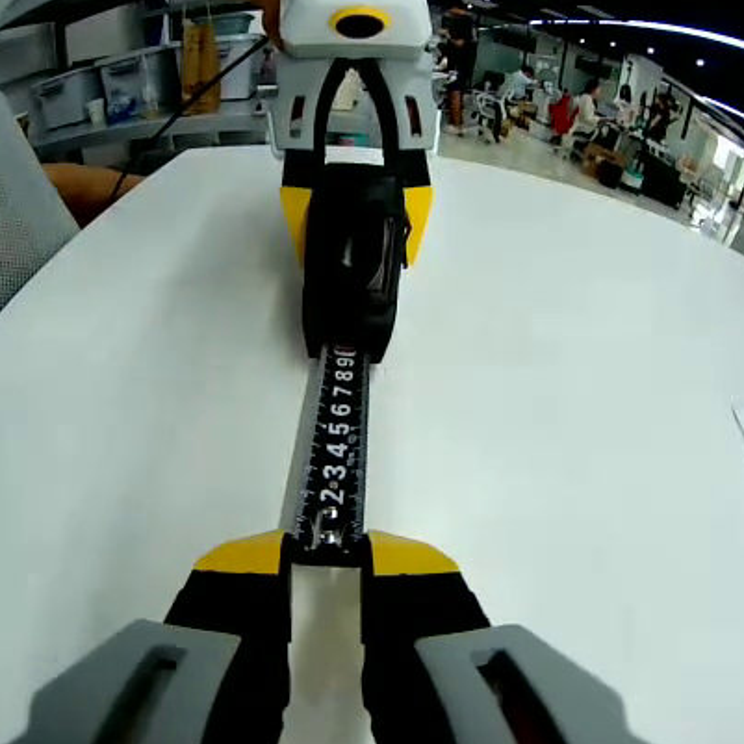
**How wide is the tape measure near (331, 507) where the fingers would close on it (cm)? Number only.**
2.1

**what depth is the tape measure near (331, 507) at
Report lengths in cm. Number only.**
12.8

